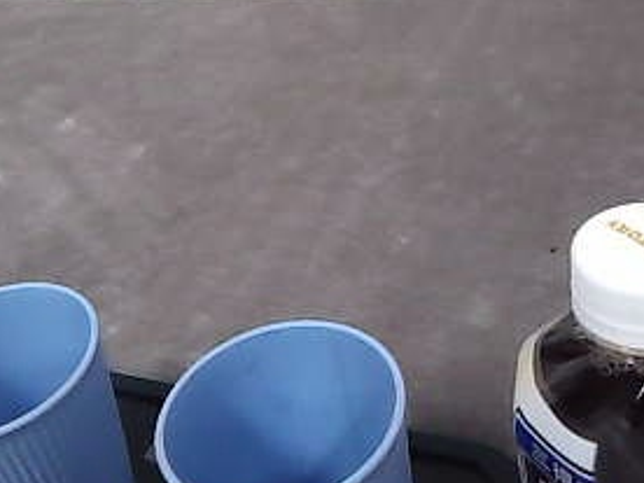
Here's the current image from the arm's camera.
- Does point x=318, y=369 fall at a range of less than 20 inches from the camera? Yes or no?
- yes
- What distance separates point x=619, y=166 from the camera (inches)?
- That's 22.8 inches.
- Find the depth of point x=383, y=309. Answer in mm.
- Looks like 528 millimeters.
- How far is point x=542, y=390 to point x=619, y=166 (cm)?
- 35.9 centimeters or so.
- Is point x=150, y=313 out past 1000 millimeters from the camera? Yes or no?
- no
